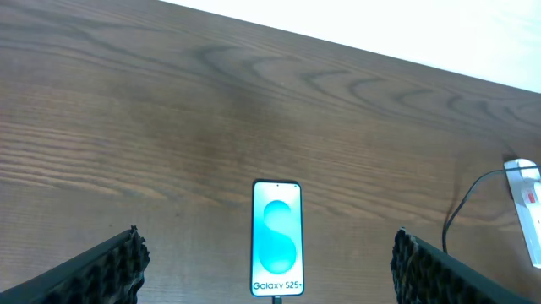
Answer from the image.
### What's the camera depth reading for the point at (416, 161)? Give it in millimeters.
517

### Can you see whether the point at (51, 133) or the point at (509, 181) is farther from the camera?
point at (509, 181)

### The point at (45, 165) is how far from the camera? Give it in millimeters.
359

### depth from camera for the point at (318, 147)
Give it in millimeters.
473

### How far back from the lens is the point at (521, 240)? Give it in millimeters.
518

